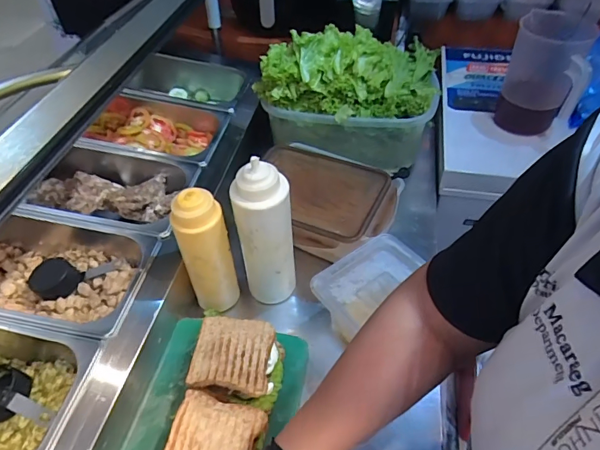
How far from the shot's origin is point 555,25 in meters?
0.800

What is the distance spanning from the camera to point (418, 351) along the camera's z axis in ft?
1.280

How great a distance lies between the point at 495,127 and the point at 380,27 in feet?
1.178

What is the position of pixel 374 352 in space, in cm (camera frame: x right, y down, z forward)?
(6.7, 11.6, 39.1)

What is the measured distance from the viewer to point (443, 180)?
33.63 inches

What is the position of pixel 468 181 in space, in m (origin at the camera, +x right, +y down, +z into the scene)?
(0.336, -0.087, 0.856)

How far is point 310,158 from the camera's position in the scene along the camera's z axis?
79.4 centimetres

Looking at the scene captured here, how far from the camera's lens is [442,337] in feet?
1.282

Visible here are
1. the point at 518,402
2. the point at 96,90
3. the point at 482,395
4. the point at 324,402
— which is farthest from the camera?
the point at 96,90

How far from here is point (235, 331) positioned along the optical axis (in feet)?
1.850

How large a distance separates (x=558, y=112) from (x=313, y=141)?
490 mm

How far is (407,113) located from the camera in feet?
2.621

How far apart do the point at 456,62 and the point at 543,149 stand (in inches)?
15.21

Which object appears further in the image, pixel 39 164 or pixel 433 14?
pixel 433 14

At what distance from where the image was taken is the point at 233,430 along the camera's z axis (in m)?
0.483

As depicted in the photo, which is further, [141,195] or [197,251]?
[141,195]

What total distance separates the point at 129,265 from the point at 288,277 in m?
0.252

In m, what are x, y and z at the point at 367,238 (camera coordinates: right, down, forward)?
(0.103, 0.021, 0.659)

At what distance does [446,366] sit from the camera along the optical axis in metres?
0.399

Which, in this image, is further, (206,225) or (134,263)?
(134,263)

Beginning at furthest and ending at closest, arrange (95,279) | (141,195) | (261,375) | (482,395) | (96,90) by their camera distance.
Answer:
1. (141,195)
2. (95,279)
3. (261,375)
4. (96,90)
5. (482,395)

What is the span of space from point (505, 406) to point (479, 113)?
83.9 cm

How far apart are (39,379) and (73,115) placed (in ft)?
1.133
